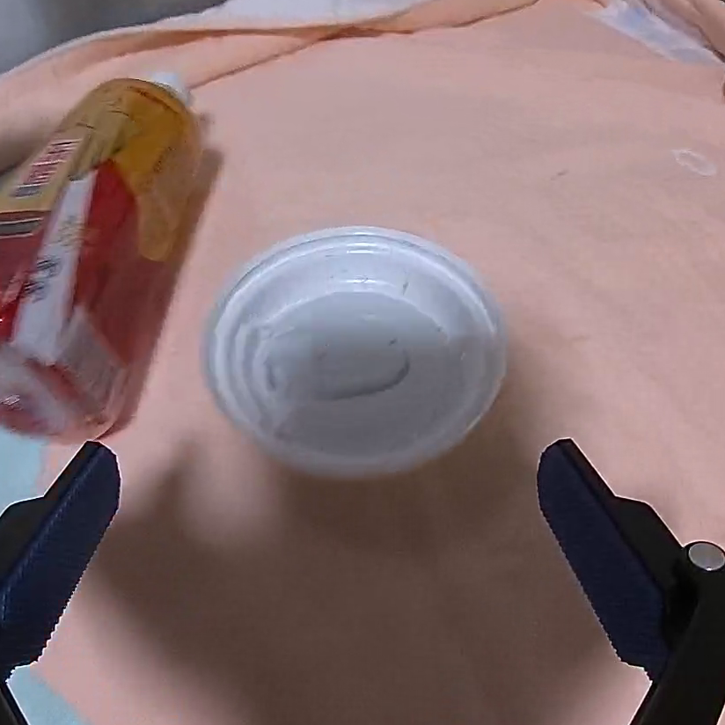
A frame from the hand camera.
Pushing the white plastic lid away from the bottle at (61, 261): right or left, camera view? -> right
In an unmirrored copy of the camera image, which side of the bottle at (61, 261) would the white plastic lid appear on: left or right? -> right
